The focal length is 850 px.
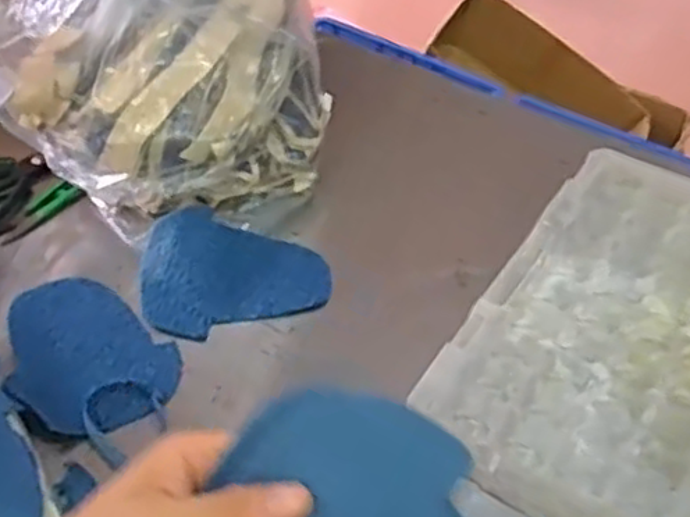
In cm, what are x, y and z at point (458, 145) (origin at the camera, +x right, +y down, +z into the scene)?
(12.1, -12.1, 91.5)

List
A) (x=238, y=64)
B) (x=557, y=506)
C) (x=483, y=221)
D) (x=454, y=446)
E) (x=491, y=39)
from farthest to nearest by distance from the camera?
(x=491, y=39) → (x=483, y=221) → (x=238, y=64) → (x=557, y=506) → (x=454, y=446)

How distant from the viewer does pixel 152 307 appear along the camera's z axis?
691mm

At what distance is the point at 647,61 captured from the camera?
262.4 centimetres

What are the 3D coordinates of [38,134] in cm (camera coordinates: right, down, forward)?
(-26.8, -10.9, 73.0)

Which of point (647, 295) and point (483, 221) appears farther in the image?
point (483, 221)

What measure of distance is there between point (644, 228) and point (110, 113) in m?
0.472

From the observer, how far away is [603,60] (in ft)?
8.639

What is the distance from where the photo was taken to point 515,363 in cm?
65.4

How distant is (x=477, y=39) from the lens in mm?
2183

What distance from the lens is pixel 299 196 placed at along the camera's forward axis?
80.7cm

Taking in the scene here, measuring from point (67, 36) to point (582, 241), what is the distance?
47.2 centimetres

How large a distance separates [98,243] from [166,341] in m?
0.150

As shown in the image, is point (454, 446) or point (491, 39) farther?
point (491, 39)

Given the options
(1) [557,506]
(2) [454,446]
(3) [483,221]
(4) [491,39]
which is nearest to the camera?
(2) [454,446]

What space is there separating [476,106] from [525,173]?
0.295 feet

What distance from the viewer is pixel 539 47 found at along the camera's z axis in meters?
2.165

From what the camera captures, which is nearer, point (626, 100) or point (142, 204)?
point (142, 204)

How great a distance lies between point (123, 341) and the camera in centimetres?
66.3

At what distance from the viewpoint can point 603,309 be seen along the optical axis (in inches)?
27.44

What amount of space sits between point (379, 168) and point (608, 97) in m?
1.529

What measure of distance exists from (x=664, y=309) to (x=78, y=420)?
45.9 centimetres

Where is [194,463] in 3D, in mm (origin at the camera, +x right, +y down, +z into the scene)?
(-60, 81, 333)
